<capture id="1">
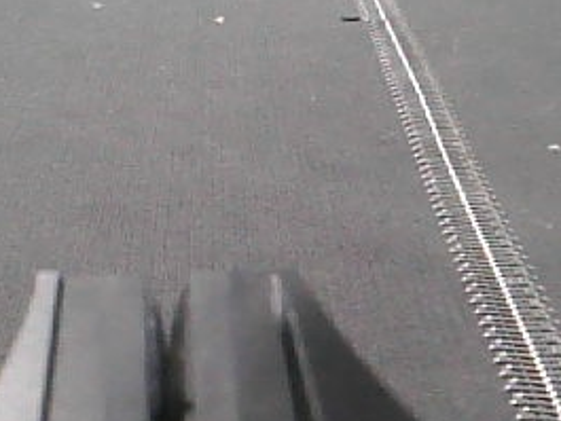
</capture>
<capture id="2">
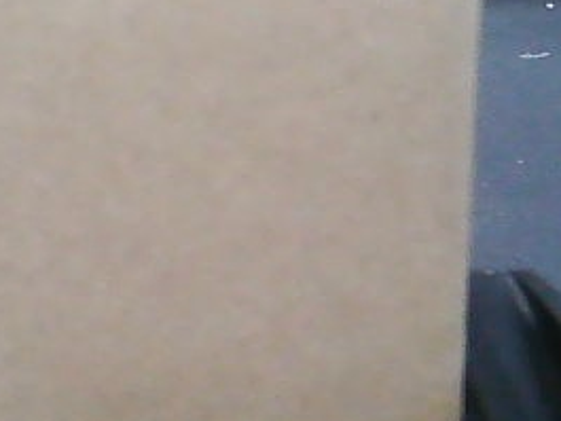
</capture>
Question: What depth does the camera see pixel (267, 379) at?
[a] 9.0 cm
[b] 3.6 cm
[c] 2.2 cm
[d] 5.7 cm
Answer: a

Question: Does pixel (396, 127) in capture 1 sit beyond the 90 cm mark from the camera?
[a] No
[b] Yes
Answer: a

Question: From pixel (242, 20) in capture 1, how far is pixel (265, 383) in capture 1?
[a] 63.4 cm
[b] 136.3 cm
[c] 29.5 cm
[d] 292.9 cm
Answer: a

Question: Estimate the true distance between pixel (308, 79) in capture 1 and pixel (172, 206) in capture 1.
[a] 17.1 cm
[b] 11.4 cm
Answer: a

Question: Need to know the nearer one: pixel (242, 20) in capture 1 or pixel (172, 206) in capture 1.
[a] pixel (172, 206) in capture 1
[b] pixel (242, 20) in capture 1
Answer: a

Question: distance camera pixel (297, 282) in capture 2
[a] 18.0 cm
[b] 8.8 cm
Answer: b

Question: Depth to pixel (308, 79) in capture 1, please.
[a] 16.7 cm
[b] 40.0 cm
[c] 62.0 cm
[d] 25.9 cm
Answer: c

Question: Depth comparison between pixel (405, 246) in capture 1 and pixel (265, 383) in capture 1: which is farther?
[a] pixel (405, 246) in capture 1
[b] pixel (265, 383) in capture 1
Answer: a

